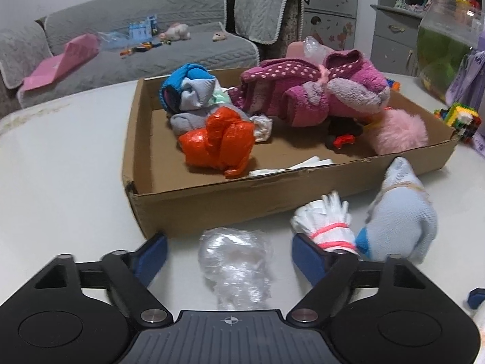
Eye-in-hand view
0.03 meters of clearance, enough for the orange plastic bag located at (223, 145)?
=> no
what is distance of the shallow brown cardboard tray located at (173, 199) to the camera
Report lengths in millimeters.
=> 141 millimeters
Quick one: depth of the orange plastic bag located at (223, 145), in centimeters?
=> 19.4 centimeters
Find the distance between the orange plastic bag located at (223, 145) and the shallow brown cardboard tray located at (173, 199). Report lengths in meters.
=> 0.070 meters
